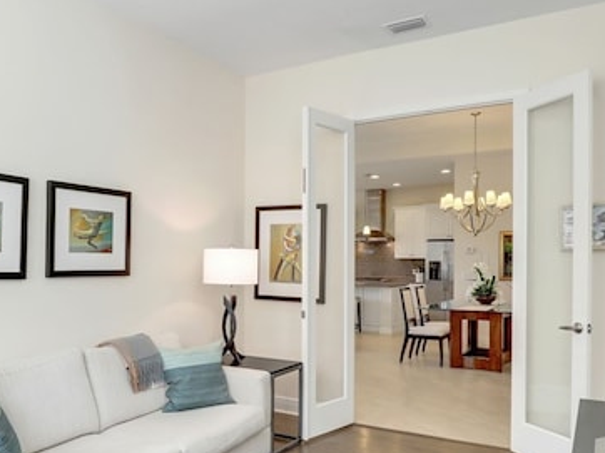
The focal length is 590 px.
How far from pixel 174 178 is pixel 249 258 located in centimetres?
84

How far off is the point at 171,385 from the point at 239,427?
511 millimetres

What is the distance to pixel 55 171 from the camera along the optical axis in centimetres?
341

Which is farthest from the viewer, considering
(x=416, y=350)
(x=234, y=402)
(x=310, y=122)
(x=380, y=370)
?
(x=416, y=350)

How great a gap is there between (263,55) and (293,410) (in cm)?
293

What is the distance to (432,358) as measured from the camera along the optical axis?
8249 mm

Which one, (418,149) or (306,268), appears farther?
(418,149)

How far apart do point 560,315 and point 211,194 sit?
2665 mm

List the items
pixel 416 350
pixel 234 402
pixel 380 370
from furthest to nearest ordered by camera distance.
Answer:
pixel 416 350 → pixel 380 370 → pixel 234 402

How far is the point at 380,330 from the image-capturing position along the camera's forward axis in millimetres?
11024

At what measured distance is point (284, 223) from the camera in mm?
5141

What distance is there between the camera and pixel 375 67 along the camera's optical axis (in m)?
4.91

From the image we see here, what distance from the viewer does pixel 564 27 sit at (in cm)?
431

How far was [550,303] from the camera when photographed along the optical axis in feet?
13.5

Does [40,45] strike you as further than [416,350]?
No

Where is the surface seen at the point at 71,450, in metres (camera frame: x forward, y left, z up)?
(2.69, 1.12, -1.08)

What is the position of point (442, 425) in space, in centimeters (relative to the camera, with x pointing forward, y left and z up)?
(488, -110, -160)

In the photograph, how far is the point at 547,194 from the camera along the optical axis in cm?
419

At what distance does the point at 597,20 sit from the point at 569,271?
1630mm

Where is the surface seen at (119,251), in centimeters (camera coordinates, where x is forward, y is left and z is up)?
(386, 123, -17)

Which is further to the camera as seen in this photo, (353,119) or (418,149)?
(418,149)

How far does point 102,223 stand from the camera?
3.73 metres

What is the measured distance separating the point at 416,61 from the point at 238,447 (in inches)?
123
